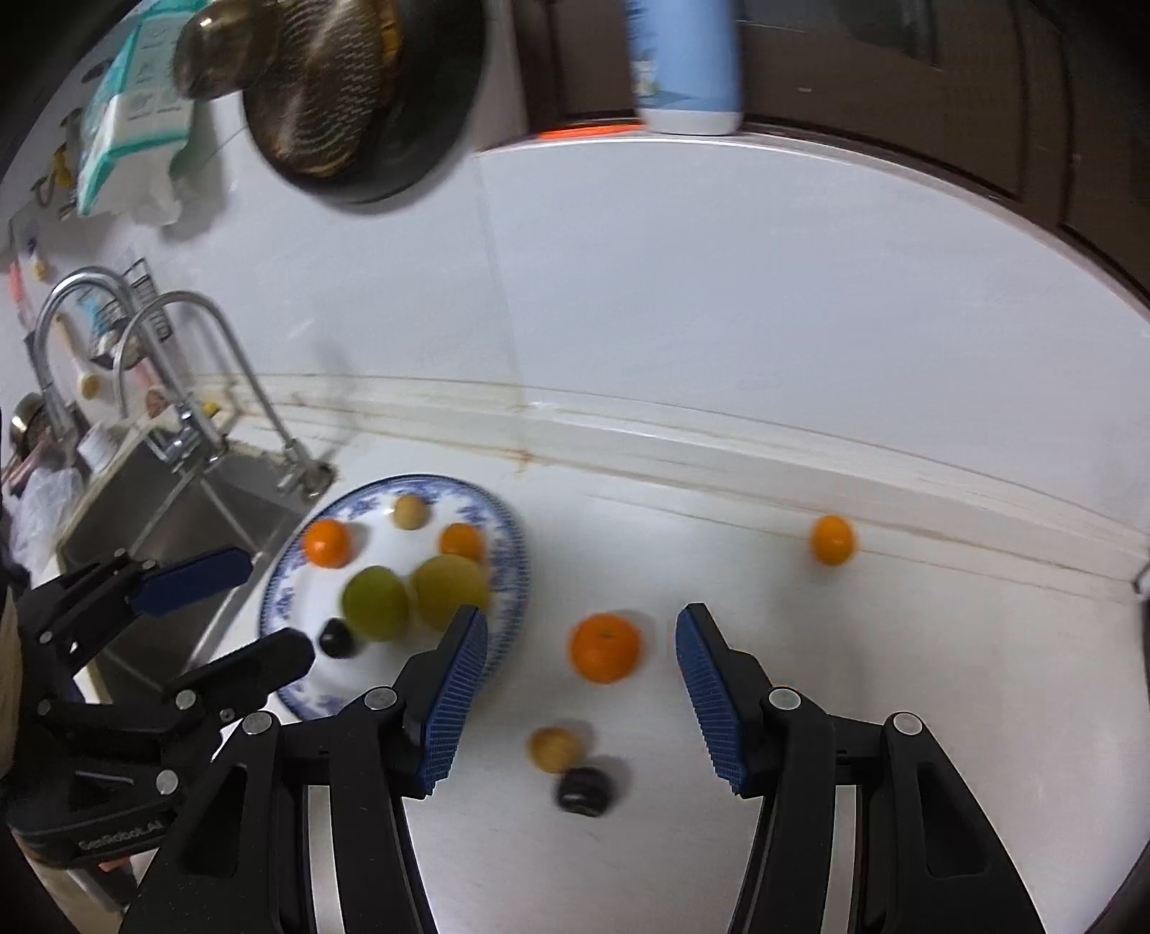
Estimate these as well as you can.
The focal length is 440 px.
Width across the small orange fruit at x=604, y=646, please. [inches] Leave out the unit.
1.5
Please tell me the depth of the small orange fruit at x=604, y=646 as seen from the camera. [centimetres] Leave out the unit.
22.6
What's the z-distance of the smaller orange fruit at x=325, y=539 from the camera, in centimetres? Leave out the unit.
29.4
